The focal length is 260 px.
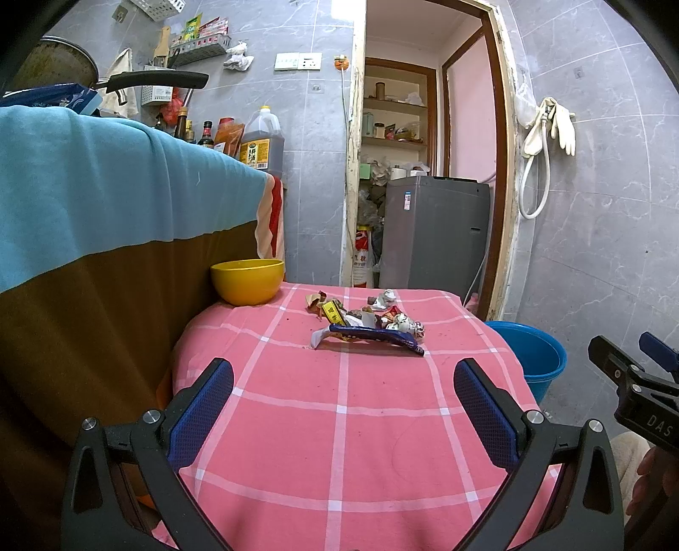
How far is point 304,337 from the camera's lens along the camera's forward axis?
34.2 cm

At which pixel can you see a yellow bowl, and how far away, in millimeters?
[247, 281], 389 millimeters

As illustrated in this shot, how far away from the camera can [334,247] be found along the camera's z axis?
90.9 centimetres

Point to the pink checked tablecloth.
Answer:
(340, 424)

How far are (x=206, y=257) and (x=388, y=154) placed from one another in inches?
80.87

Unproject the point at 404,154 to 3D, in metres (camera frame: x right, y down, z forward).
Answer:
(0.551, -1.139, 2.018)

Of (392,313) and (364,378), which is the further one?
(392,313)

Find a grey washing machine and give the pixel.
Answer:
[433, 233]

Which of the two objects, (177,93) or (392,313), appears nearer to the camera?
(392,313)

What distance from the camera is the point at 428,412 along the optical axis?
222mm

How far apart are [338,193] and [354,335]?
0.65m

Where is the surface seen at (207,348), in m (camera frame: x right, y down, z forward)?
(-0.159, 0.075, 0.276)

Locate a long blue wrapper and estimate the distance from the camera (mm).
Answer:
(374, 335), 314 mm

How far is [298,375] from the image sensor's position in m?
0.27

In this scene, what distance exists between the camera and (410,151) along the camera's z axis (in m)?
2.01

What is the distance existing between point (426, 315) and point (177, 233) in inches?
15.72

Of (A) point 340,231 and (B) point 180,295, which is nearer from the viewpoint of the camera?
(B) point 180,295

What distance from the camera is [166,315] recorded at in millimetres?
254

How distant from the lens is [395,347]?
1.066 ft

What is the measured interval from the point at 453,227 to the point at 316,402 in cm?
128.8

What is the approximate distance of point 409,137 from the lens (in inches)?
75.51
